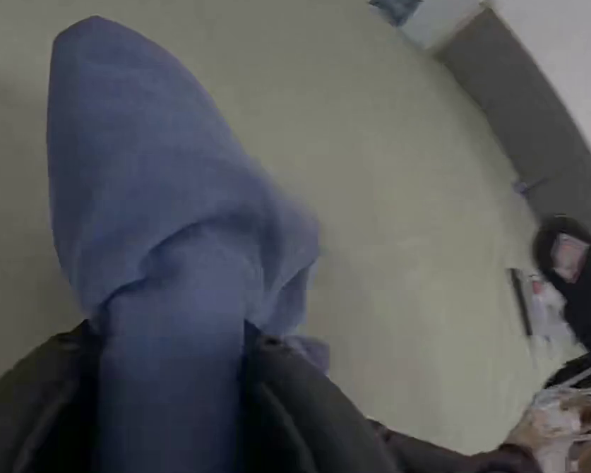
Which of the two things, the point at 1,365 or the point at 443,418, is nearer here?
the point at 1,365

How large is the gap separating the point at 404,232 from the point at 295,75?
0.215 m

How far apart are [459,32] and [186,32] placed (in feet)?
4.605

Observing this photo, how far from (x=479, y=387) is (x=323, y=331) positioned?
1.018 ft

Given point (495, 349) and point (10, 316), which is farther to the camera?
point (495, 349)

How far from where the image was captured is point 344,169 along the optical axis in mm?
410

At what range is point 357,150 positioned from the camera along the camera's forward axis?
456 mm

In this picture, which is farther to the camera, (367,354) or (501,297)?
(501,297)

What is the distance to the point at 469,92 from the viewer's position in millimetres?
1325

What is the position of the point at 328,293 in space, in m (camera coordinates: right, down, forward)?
(0.026, 0.043, 0.305)

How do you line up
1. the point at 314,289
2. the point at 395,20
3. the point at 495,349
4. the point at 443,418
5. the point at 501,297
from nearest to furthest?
the point at 314,289 → the point at 443,418 → the point at 495,349 → the point at 501,297 → the point at 395,20

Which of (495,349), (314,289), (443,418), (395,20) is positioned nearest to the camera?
(314,289)

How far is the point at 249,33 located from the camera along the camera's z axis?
1.336 feet

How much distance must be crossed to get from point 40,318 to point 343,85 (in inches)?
19.00

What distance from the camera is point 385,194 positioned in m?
0.461

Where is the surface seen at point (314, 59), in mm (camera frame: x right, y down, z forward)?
(34, -231, 502)

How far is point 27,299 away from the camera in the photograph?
14.9cm

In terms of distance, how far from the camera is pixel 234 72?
1.129ft

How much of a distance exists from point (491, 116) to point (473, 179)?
0.576 m

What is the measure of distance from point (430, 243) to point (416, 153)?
0.179 meters

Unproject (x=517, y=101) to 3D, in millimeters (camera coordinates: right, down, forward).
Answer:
(777, -396, 1203)

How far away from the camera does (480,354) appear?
499 mm

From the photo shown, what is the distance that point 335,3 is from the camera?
30.87 inches
